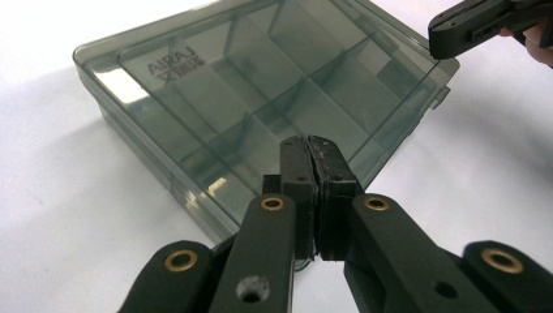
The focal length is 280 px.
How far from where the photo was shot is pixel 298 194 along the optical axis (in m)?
0.081

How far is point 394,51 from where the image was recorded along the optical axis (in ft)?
0.732

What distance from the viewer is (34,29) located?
0.172 m

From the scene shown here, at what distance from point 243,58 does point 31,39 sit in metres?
0.127

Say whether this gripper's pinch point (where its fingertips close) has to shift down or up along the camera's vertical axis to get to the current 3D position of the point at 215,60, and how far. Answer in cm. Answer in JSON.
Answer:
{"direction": "up", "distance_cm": 7.1}

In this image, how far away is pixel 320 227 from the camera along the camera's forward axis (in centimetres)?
8.3

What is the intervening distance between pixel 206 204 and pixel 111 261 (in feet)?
0.188

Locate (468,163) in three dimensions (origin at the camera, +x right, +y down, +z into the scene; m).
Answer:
(0.174, 0.006, 0.254)

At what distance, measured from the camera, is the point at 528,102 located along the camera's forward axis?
1.118 feet

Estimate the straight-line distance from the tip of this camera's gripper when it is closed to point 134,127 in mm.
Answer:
75

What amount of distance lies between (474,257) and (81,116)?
0.609 feet

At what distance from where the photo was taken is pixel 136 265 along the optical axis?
13.5 centimetres

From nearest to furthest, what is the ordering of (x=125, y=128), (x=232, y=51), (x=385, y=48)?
(x=125, y=128) → (x=232, y=51) → (x=385, y=48)

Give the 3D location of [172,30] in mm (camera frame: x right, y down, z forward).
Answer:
(-57, -70, 156)

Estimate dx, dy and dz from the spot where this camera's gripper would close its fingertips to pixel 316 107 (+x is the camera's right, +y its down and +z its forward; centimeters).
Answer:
(1.5, -3.3, 6.7)

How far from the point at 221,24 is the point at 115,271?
6.00 inches

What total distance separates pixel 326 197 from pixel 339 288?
108mm

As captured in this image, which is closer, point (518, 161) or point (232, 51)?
point (232, 51)

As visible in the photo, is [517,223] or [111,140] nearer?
[111,140]

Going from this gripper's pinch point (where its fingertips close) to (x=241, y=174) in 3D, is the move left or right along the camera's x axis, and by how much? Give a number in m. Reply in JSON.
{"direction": "left", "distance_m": 0.031}

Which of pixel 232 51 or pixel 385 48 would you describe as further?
pixel 385 48

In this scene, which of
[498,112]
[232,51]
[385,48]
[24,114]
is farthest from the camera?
[498,112]

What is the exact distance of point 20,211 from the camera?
0.425 ft

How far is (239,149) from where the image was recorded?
170 millimetres

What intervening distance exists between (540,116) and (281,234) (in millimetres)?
419

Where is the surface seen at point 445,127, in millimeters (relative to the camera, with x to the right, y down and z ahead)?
(160, -28, 266)

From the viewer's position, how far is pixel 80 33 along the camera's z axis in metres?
0.181
